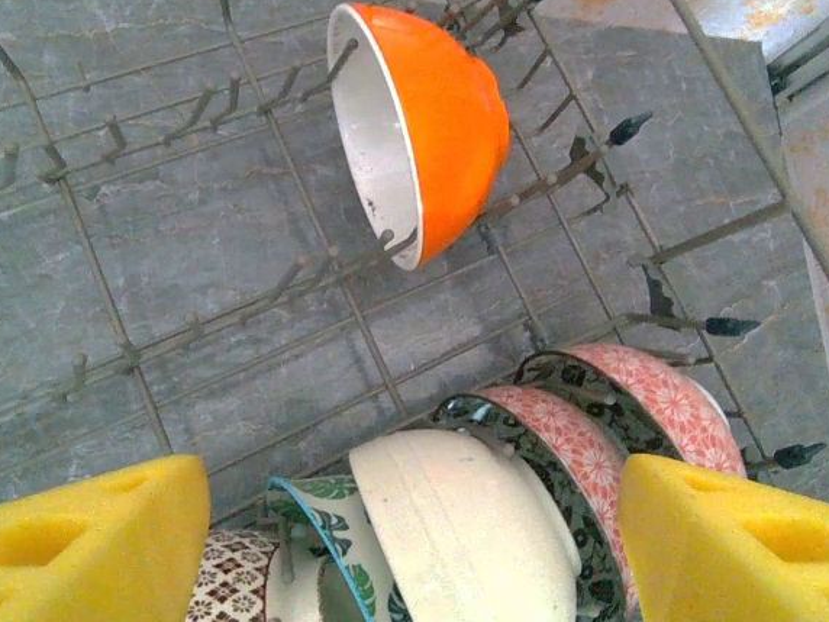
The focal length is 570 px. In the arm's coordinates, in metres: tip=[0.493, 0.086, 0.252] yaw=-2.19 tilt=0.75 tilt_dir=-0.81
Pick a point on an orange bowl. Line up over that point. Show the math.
Orange bowl: at (444, 106)
Going straight down, the gripper lands at: (354, 454)
Offset right in the image ≈ 0.026 m
Offset up in the image ≈ 0.124 m
Image right, in the arm's axes = (cos(yaw), sin(yaw)) = (cos(-2.19), sin(-2.19)) = (-0.580, -0.814)
Image up, in the arm's axes = (-sin(yaw), cos(yaw)) = (0.814, -0.580)
Move = offset right · image right + offset up · image up = 0.026 · (-0.580, -0.814) + 0.124 · (0.814, -0.580) = (0.086, -0.093) m
New position = tip + move = (0.493, 0.086) + (0.086, -0.093) = (0.579, -0.007) m
Distance to move = √(0.086² + (-0.093)²) = 0.127 m
Lined up already (within 0.02 m)? 0.127 ≥ 0.02, so no
